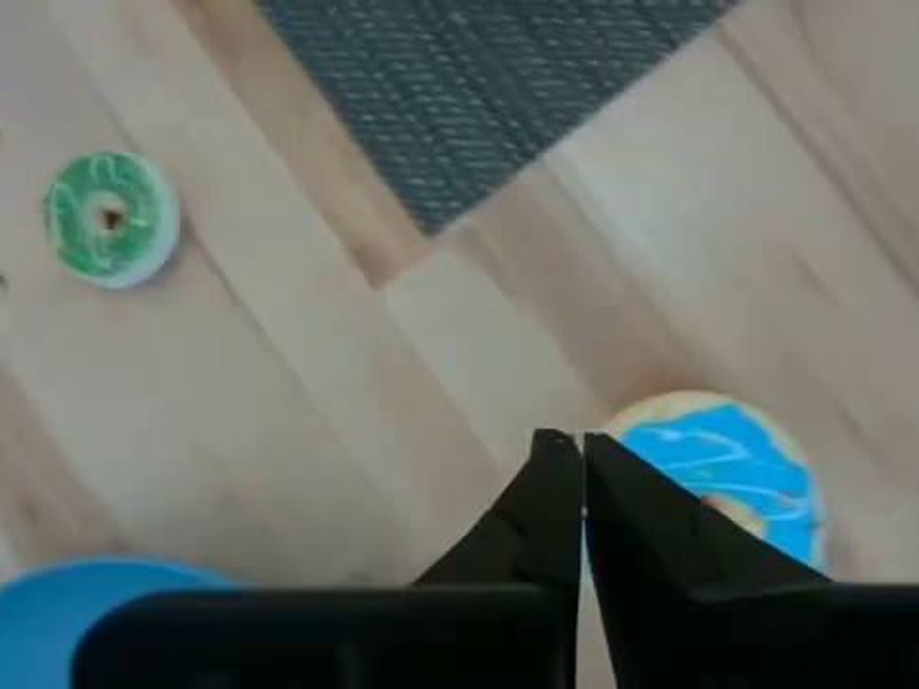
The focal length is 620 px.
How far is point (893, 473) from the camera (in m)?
0.21
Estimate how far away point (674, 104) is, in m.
0.23
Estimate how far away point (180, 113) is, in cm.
24.2
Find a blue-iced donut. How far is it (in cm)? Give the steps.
Location: (730, 475)
Edge pixels: (647, 399), (822, 516)
Size in the image = √((822 − 647)² + (516 − 399)²) = 211 px
Real size ≈ 6.4 cm
Distance = focal length × real size ÷ size in the image = 620 × 6.4 ÷ 211 = 18.8 cm
